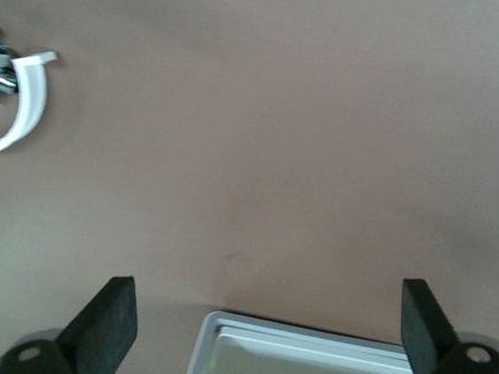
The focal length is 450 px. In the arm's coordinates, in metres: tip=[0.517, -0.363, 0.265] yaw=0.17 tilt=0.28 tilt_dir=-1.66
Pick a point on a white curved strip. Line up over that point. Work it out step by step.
White curved strip: pixel (33, 98)
Where the gripper would land: (307, 97)
Error right in the image ≈ -0.256 m
Error up in the image ≈ 0.002 m
Image right, in the arm's axes = (cos(yaw), sin(yaw)) = (cos(0.17), sin(0.17)) = (0.986, 0.169)
Image up, in the arm's axes = (-sin(yaw), cos(yaw)) = (-0.169, 0.986)
Move = error right × image right + error up × image up = -0.256 × (0.986, 0.169) + 0.002 × (-0.169, 0.986) = (-0.253, -0.041) m
Target = tip + move = (0.517, -0.363) + (-0.253, -0.041) = (0.264, -0.404) m
Length of the move = √((-0.253)² + (-0.041)²) = 0.256 m
Lined up to begin with (within 0.02 m)? 0.256 ≥ 0.02, so no
